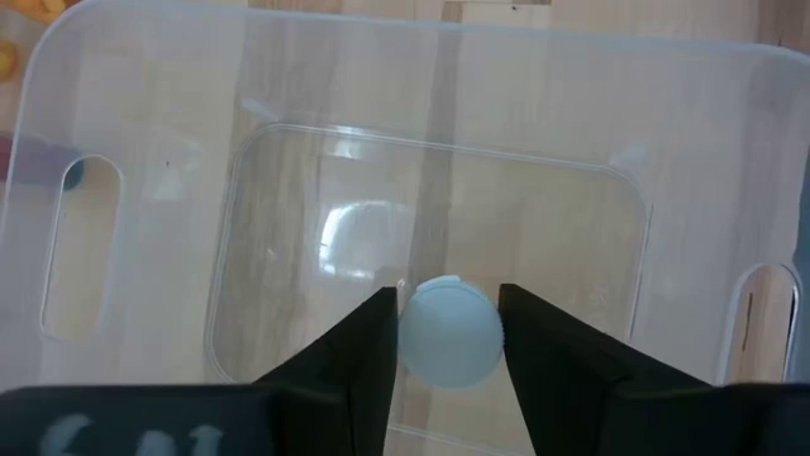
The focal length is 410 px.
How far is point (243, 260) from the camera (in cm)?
18.5
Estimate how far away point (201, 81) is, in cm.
19.1
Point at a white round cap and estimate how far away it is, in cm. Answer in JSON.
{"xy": [449, 332], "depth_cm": 10.2}
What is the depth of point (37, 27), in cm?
20.8
